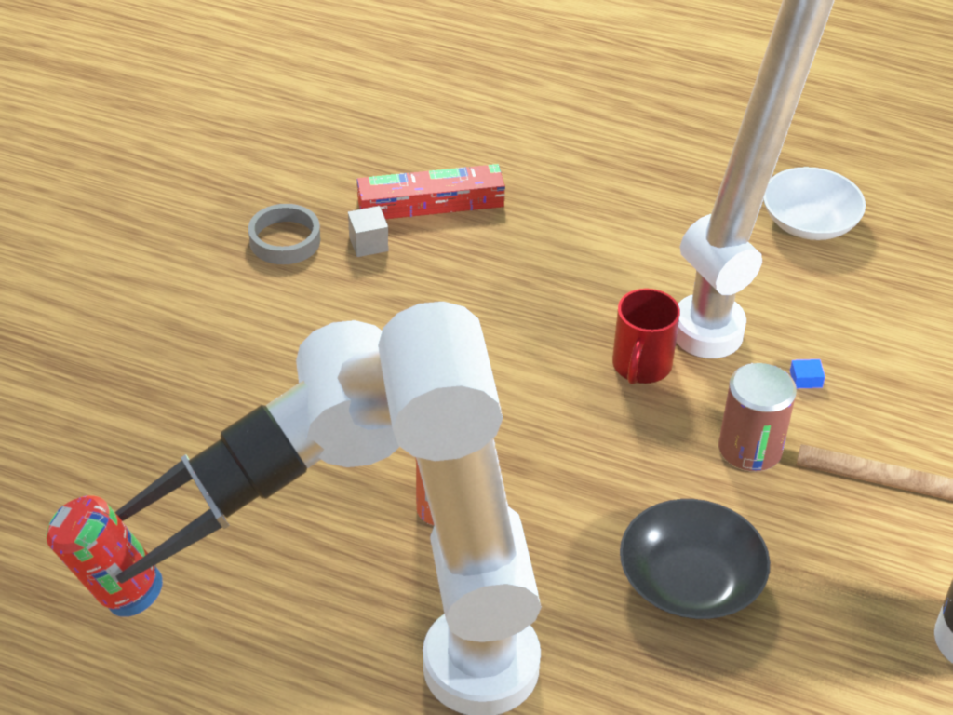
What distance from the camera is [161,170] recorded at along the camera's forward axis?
2.26 metres

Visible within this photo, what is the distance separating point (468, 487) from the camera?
4.758ft

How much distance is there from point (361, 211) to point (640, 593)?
67.5 centimetres

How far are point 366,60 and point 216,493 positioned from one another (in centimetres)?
112.6

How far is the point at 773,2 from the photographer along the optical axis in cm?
257.6

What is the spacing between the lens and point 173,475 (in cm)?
151.6

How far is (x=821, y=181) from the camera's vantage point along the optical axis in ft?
7.34

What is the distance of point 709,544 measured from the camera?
1827mm

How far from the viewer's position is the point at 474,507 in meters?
1.47

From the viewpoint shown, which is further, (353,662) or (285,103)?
(285,103)

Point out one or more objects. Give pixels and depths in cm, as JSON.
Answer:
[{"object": "bowl", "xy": [694, 559], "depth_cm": 181.4}]

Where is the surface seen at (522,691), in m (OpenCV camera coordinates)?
(0.046, 0.334, 1.668)

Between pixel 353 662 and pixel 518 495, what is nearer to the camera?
pixel 353 662

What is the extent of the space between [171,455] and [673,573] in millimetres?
584

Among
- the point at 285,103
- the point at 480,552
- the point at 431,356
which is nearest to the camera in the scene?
the point at 431,356

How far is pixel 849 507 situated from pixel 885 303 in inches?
13.72

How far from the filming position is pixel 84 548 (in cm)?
143.1

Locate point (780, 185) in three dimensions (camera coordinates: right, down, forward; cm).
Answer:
(40.6, -23.0, 222.9)
